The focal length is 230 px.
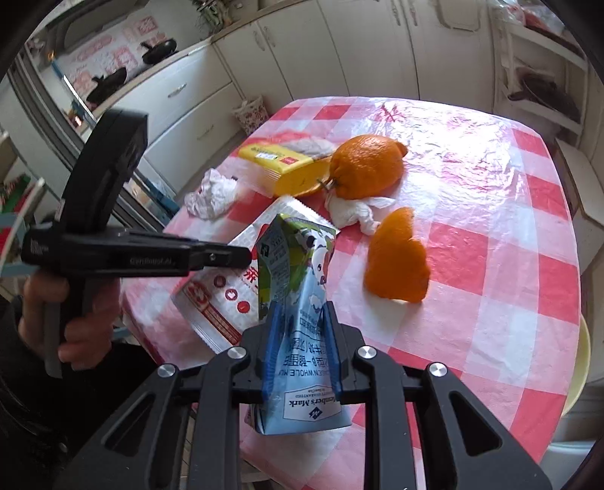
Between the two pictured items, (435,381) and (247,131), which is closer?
(435,381)

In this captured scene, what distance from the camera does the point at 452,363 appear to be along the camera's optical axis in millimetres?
121

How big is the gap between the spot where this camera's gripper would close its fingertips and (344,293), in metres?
0.060

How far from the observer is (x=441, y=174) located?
20.7 centimetres

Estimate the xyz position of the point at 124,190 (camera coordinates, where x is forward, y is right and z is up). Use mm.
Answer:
(451, -459, 160)

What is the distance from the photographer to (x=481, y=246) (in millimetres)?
154

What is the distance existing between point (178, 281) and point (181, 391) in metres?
0.216

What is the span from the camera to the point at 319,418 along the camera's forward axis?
0.077 m

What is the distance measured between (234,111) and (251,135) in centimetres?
104.7

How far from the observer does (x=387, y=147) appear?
20.8 centimetres

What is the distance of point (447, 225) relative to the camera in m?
0.177

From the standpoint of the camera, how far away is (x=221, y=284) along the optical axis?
0.178 meters

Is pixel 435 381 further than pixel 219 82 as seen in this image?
No

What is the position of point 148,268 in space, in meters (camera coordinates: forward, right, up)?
(0.110, -0.086, -0.009)

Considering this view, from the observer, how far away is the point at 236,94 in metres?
1.221

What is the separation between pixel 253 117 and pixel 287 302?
141.0cm

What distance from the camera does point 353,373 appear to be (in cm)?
7.2

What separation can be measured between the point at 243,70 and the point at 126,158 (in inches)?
57.66

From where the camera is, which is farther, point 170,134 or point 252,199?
point 170,134

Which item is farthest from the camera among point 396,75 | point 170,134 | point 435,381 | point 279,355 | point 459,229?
point 170,134

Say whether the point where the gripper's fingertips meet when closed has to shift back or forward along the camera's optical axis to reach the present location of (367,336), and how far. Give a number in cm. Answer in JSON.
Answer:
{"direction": "forward", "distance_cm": 2.5}

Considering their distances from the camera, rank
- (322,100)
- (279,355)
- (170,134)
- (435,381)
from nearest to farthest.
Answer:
(435,381), (279,355), (322,100), (170,134)

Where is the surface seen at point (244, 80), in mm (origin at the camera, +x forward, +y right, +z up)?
(1141, -367, 1091)

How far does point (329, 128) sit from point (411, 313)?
296 mm

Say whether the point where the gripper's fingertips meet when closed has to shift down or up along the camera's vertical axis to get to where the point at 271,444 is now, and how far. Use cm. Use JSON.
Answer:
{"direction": "down", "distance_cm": 10.6}

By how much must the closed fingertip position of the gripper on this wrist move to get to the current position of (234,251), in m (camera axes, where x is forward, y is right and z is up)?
(0.046, -0.053, 0.037)

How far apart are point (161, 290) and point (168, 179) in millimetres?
1068
